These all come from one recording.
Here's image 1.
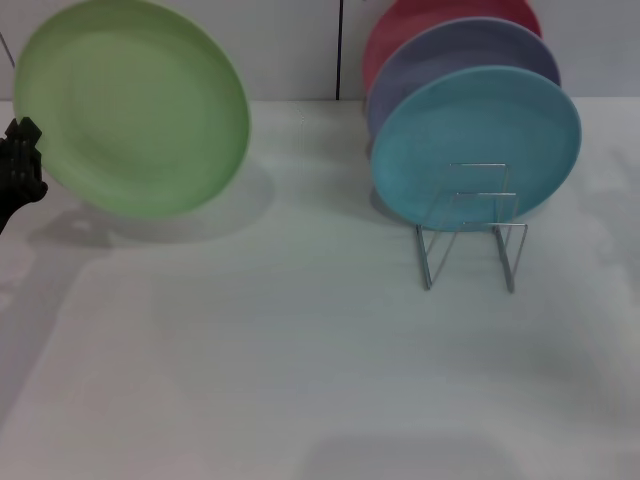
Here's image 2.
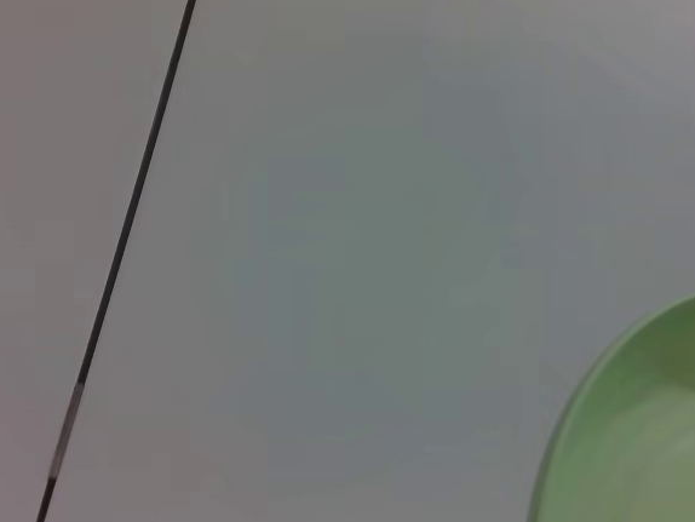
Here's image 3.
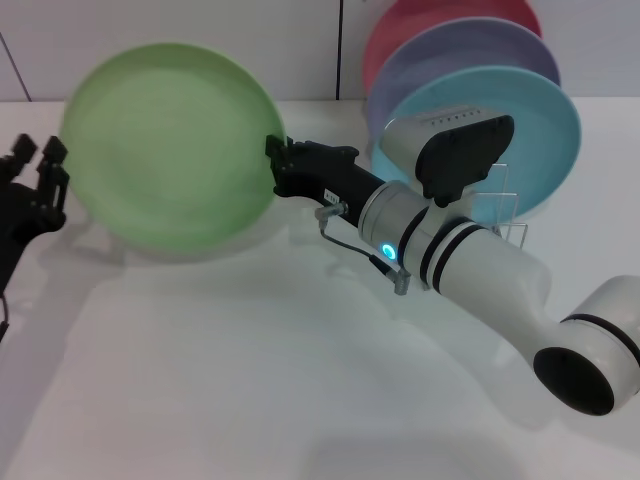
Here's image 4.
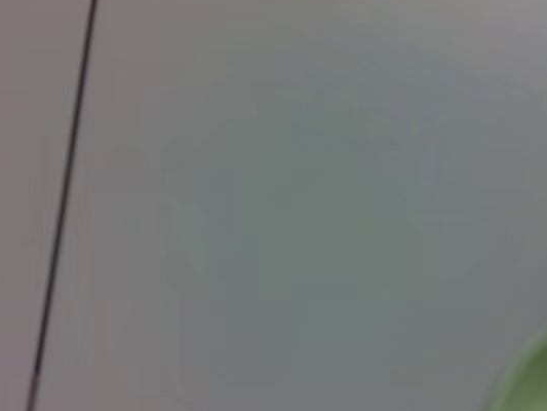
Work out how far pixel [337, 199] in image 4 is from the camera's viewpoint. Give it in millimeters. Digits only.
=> 463
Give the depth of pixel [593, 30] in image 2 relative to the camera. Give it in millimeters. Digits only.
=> 469
